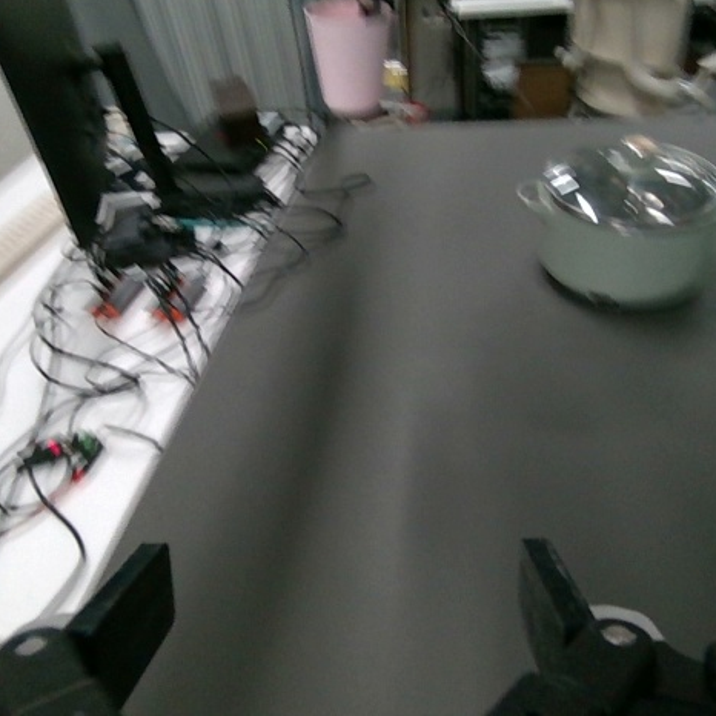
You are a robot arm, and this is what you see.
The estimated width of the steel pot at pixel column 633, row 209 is 10.3 inches.
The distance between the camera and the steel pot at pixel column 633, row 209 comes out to 29.9 inches.
